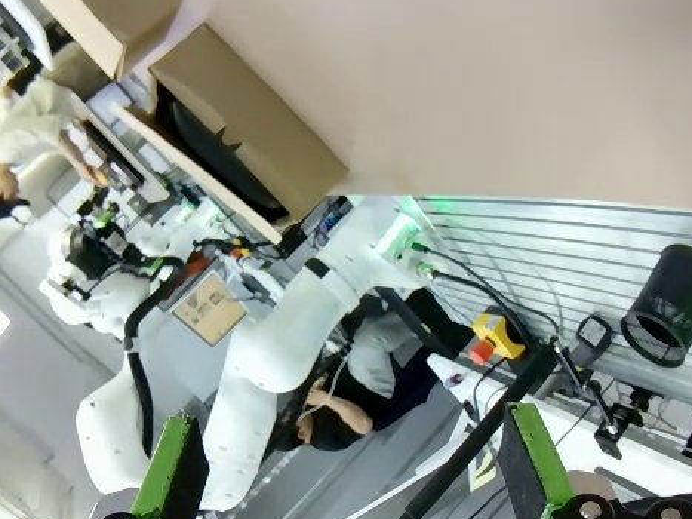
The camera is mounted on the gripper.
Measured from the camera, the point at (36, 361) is 170.4 inches away.
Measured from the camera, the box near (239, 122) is 22.8 inches away.
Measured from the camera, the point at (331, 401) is 107.2 inches away.
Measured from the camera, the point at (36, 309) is 216.7 inches away.
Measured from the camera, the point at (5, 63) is 169.1 inches away.
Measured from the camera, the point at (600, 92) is 10.5 inches away.
